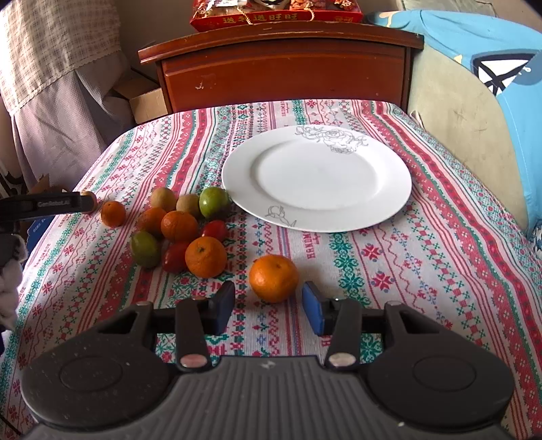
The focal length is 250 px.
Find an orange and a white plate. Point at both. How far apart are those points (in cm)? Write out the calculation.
Orange: pixel (273, 275), depth ≈ 15.9 cm
White plate: pixel (304, 177), depth ≈ 26.5 cm
Offset in the image plane ≈ 9.1 cm
Depth offset = 26.5 − 15.9 = 10.6 cm
Total distance = √(offset in the image plane² + depth offset²) = √(9.1² + 10.6²) = 14.0 cm
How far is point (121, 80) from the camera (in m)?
0.510
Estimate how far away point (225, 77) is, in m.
0.370
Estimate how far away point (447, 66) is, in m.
0.249
